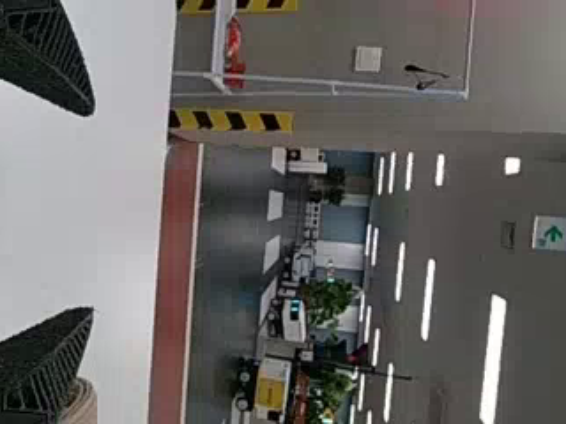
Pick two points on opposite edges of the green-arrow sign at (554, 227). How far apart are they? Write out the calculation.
Real size ≈ 22.7 cm
Endpoints: (554, 216), (554, 249)
Size in pixels = 249 - 216 = 33 px
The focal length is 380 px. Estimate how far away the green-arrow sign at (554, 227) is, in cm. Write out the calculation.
Depth = focal length * real size / size in pixels = 380 * 22.7 / 33 = 261.4 cm
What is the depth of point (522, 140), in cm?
191.7
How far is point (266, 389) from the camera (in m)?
5.026
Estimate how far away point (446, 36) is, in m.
1.846
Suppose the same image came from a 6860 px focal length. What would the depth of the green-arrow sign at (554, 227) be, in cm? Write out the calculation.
Depth = focal length * real size / size in pixels = 6860 * 22.7 / 33 = 4718.8 cm
